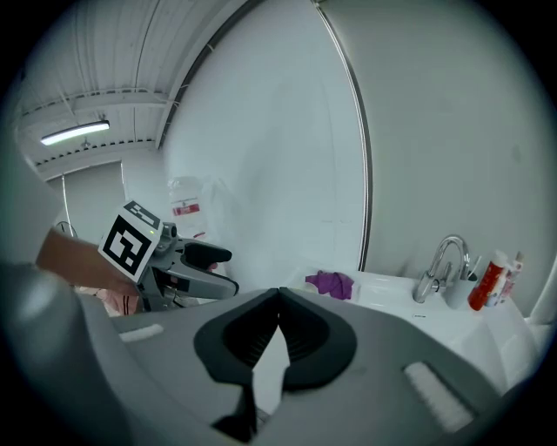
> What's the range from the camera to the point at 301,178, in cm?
It's roughly 52.9 cm from the lens.
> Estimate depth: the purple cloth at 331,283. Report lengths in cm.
About 45.8 cm.
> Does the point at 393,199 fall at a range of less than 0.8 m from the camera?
yes
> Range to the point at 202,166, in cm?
Roughly 105.2 cm.
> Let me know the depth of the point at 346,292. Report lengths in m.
The depth is 0.416 m.
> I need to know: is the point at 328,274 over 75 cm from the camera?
no
